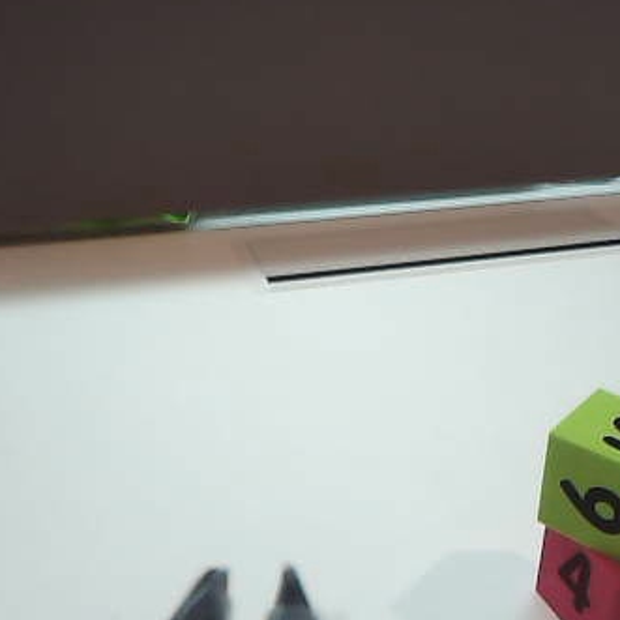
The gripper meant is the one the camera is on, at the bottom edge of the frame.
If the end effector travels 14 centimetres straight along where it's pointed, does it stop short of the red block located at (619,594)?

Yes

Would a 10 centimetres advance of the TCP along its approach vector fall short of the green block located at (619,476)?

Yes

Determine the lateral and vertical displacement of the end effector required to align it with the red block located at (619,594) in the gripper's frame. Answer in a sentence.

The in-plane displacement from the gripper axis to the red block located at (619,594) amounts to 13 centimetres to the right and 23 centimetres down.

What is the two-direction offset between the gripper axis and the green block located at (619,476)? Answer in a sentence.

The gripper should go 13 centimetres to the right and 17 centimetres down.

